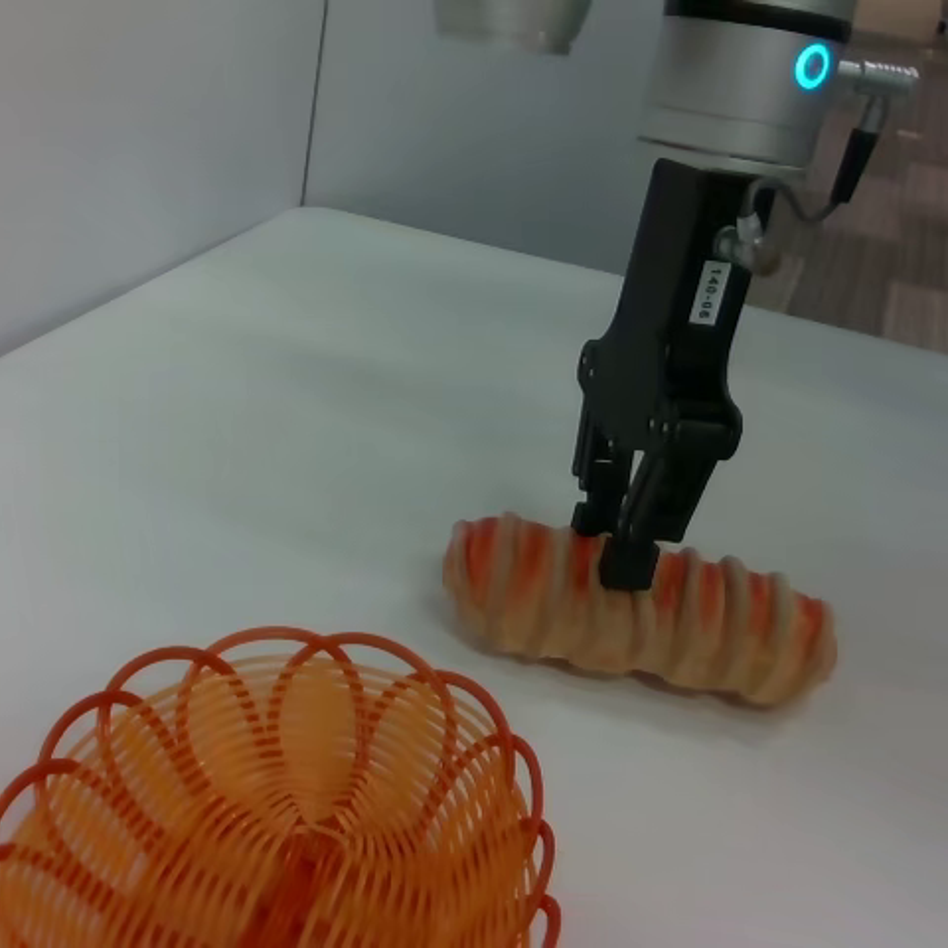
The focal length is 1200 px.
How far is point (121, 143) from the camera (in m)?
0.650
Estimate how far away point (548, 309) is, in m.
0.767
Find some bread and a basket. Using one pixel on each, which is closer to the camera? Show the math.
Bread: at (713, 625), depth ≈ 41.2 cm
Basket: at (277, 789), depth ≈ 34.9 cm
Compare the depths: 34.9 < 41.2
Answer: basket
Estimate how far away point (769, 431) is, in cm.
63.6
